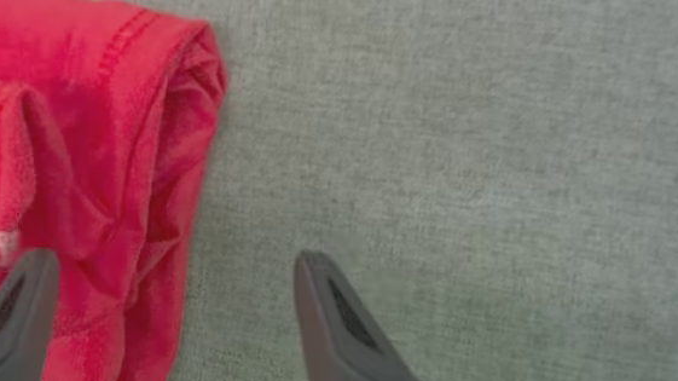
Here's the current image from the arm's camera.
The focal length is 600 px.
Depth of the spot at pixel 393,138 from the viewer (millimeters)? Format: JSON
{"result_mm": 167}
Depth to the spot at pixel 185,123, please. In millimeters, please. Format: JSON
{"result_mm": 149}
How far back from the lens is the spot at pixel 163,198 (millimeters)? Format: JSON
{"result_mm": 147}
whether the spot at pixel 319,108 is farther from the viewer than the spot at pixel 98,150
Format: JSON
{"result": true}
